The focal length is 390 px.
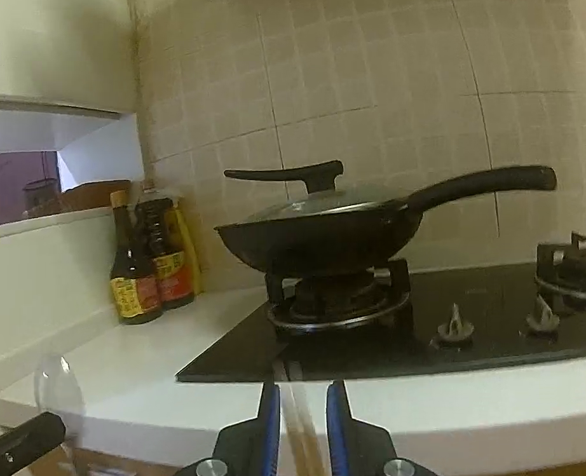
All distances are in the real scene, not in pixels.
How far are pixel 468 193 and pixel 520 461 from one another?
0.26 metres

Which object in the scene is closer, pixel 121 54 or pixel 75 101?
pixel 75 101

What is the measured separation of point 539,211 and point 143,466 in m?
0.85

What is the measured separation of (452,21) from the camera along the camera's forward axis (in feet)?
2.37

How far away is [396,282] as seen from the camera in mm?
569

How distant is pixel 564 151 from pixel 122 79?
1069mm

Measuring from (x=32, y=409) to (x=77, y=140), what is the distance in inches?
33.68

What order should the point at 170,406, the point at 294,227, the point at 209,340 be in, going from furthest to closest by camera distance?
the point at 209,340 → the point at 294,227 → the point at 170,406

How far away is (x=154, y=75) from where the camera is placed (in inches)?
37.12

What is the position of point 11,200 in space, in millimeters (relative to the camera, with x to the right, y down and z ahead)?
(-1024, -182, 1160)

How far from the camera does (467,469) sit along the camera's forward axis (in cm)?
24.1

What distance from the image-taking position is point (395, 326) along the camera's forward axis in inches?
18.34

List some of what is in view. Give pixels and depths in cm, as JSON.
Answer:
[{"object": "black gas hob", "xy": [497, 327], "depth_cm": 39.0}]

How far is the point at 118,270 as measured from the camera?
74.1cm

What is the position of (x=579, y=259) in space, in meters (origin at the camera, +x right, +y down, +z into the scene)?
(0.420, 0.014, 0.464)

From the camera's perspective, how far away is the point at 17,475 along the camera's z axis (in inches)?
17.20

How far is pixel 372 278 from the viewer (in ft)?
1.91

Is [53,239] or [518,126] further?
[518,126]
